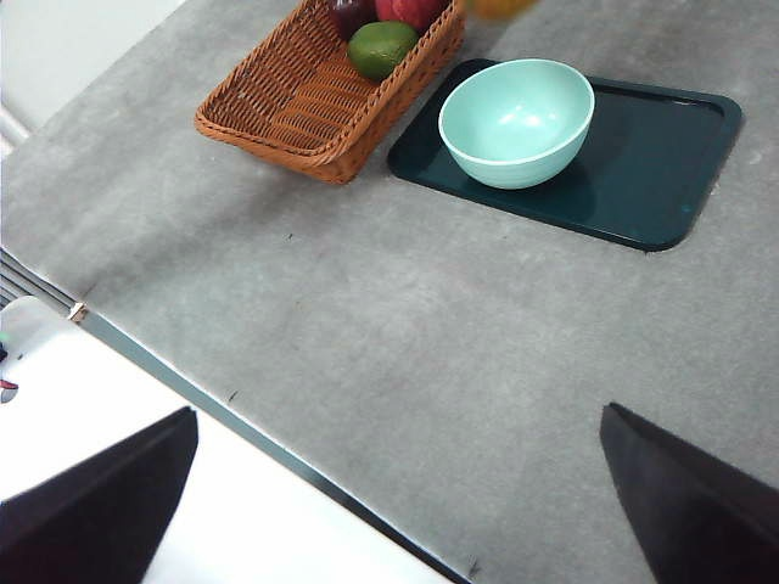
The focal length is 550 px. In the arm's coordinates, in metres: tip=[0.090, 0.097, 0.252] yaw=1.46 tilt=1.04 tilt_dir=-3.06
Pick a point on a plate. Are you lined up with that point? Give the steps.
Plate: pixel (656, 159)
Where the gripper would land if lowered vertically: below the image
Error right in the image ≈ 0.140 m
Error up in the image ≈ 0.296 m
Image right, in the arm's axes = (cos(yaw), sin(yaw)) = (cos(1.46), sin(1.46)) = (0.111, 0.994)
Image up, in the arm's axes = (-sin(yaw), cos(yaw)) = (-0.994, 0.111)
Move = error right × image right + error up × image up = 0.140 × (0.111, 0.994) + 0.296 × (-0.994, 0.111) = (-0.279, 0.172) m
Goal = tip + move = (0.090, 0.097) + (-0.279, 0.172) = (-0.189, 0.269) m
Length of the move = √((-0.279)² + 0.172²) = 0.328 m
Lined up (within 0.02 m)? 0.328 ≥ 0.02, so no
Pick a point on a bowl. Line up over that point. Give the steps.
Bowl: pixel (516, 123)
Where the gripper would land if lowered vertically: below the image
Error right in the image ≈ 0.040 m
Error up in the image ≈ 0.357 m
Image right, in the arm's axes = (cos(yaw), sin(yaw)) = (cos(1.46), sin(1.46)) = (0.111, 0.994)
Image up, in the arm's axes = (-sin(yaw), cos(yaw)) = (-0.994, 0.111)
Move = error right × image right + error up × image up = 0.040 × (0.111, 0.994) + 0.357 × (-0.994, 0.111) = (-0.350, 0.079) m
Goal = tip + move = (0.090, 0.097) + (-0.350, 0.079) = (-0.260, 0.176) m
Length of the move = √((-0.350)² + 0.079²) = 0.359 m
Lined up before moving (within 0.02 m)? 0.359 ≥ 0.02, so no
